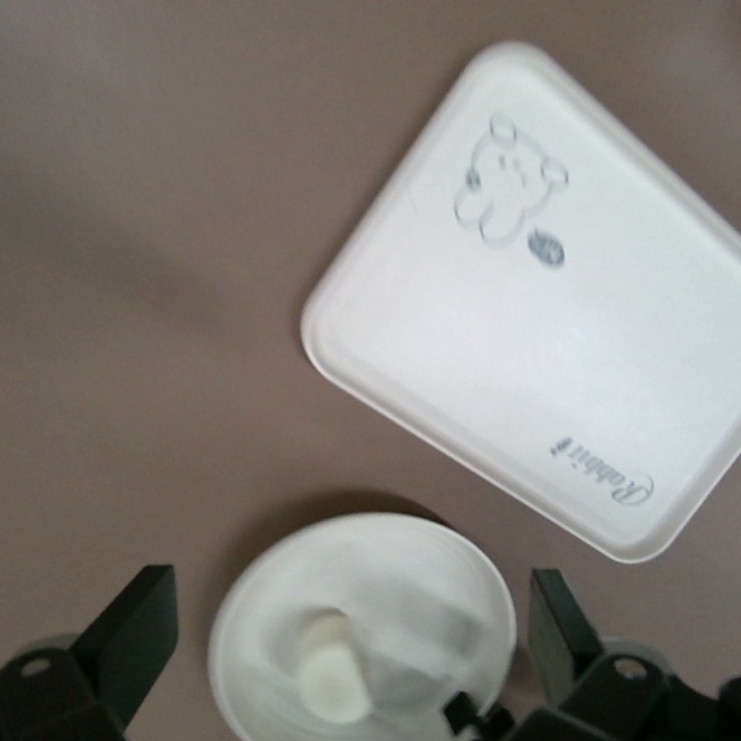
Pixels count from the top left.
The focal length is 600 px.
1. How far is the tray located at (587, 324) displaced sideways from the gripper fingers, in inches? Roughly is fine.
5 in to the right
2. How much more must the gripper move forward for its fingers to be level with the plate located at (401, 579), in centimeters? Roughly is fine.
22 cm
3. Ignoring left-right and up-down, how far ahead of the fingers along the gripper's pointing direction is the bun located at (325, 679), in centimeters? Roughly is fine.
20 cm
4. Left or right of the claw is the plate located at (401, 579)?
right
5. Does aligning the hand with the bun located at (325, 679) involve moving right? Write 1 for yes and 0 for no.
0
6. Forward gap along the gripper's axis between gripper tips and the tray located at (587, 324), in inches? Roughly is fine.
9 in
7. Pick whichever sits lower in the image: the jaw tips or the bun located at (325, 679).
the bun located at (325, 679)
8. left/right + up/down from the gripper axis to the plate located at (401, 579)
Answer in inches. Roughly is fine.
1 in to the right / 4 in down
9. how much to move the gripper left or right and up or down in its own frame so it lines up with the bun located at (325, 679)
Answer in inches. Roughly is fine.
1 in to the left / 6 in down
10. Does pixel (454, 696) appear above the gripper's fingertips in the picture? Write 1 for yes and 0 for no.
0
